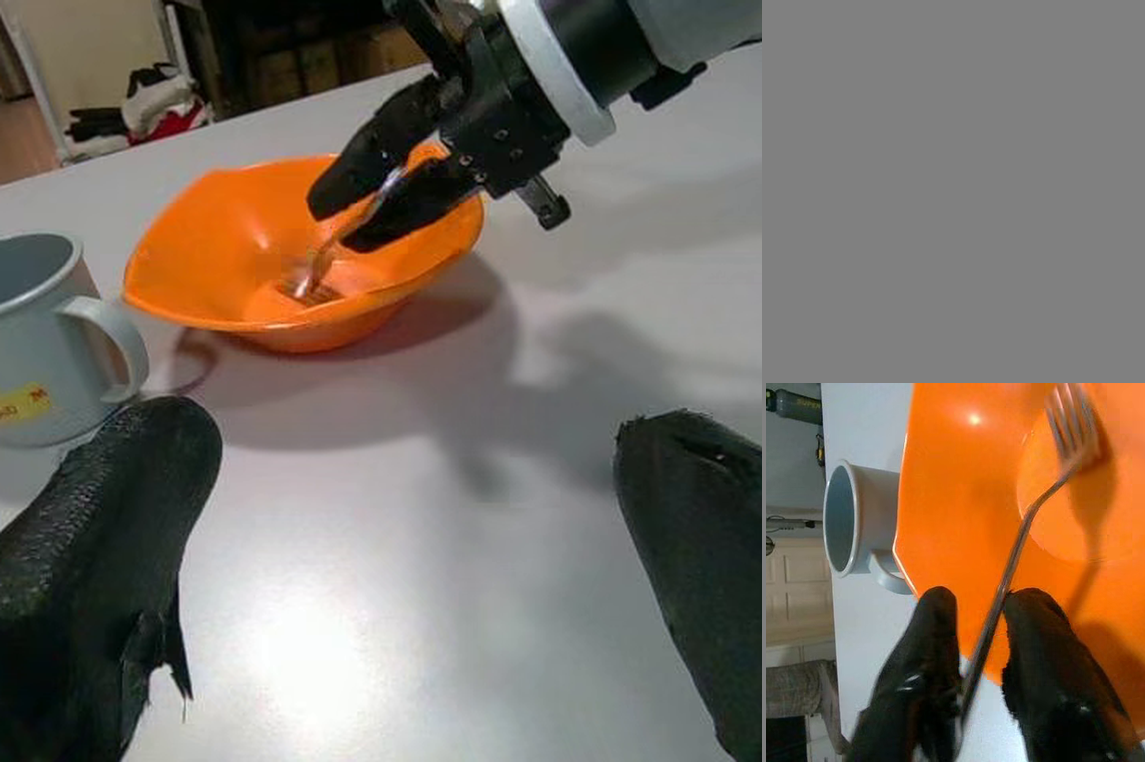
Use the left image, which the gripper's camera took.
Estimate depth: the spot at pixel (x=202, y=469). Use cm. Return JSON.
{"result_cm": 9.1}
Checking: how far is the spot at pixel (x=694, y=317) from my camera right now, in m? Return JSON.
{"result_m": 0.323}
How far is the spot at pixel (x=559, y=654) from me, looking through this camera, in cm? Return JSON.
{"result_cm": 20.3}
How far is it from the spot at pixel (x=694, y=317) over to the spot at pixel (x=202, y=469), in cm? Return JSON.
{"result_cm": 29.6}
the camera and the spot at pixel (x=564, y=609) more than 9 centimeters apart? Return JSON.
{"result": true}
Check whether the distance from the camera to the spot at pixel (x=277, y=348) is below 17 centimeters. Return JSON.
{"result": false}
